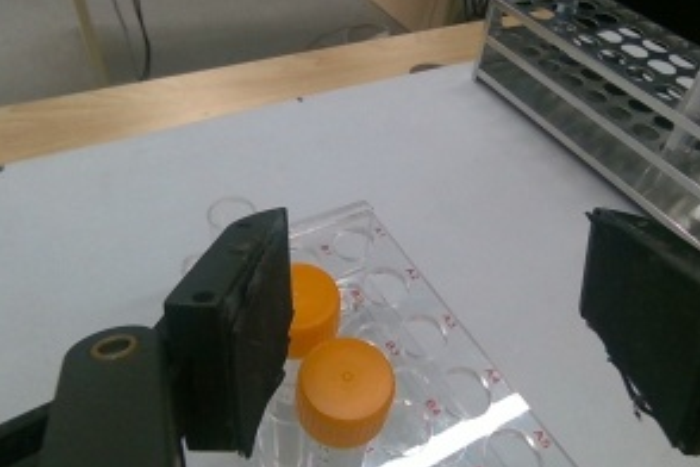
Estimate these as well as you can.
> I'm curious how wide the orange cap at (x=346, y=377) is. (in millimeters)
Something like 20 millimeters.
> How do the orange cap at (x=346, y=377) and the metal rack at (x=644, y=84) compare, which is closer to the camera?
The orange cap is nearer the lens.
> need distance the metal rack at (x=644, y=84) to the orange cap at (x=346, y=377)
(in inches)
~11.9 inches
